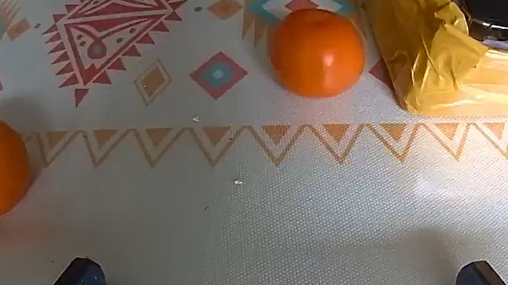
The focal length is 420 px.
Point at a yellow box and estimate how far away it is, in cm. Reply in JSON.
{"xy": [440, 69], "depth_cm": 12.3}
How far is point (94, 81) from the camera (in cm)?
16.2
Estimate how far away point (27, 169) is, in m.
0.12
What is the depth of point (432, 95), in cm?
13.4
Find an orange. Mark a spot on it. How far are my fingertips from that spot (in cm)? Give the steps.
Where the fingertips would meet: pixel (282, 258), depth ≈ 12.9 cm
Orange: pixel (318, 53), depth ≈ 13.7 cm
Ahead = object depth - fingertip depth = 13.7 - 12.9 = 0.8 cm
Right of the fingertips ≈ 1.2 cm
Down from the fingertips ≈ -6.6 cm
Distance = √(ahead² + right² + down²) = √(0.8² + 1.2² + (-6.6)²) = 6.8 cm
